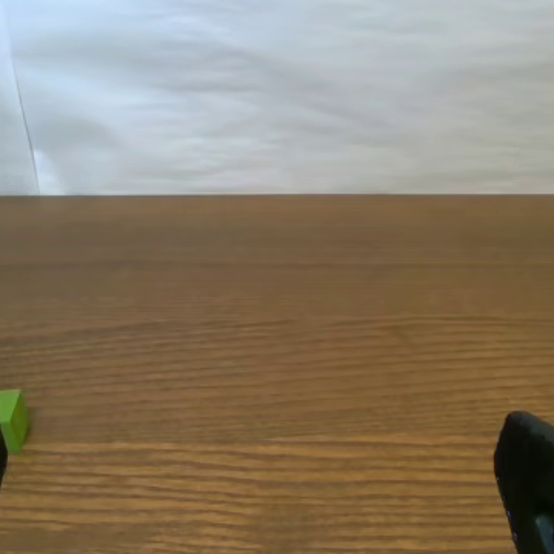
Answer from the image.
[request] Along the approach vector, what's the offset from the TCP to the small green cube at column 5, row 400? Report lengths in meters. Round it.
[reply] 0.16 m more.
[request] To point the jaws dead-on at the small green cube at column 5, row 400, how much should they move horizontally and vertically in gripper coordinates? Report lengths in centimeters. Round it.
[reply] Shift 15 cm to the left and 13 cm down.
